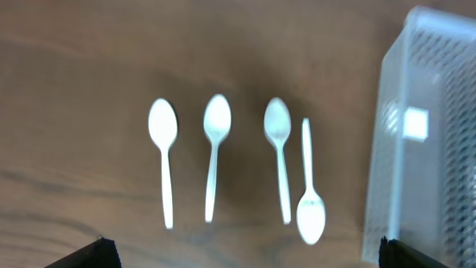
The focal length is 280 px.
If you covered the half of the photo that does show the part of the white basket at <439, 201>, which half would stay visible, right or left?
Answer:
left
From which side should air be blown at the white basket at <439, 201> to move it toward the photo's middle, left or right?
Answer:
right
